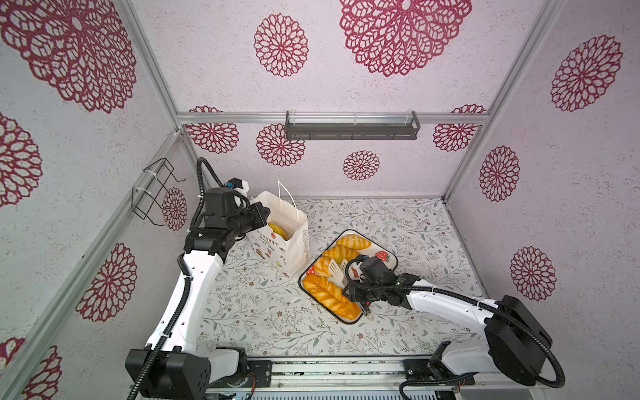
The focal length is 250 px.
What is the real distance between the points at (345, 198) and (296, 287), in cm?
53.3
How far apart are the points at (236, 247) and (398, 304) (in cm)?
71.4
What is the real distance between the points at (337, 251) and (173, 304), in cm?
64.3
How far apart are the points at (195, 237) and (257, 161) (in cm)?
68.2
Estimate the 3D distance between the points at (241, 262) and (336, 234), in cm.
41.7
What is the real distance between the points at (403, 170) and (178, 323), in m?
1.070
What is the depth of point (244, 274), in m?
0.979
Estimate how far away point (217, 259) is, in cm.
50.3
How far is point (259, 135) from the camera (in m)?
1.020
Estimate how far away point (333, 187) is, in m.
1.243
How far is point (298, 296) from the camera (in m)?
0.920
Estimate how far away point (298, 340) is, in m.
0.825
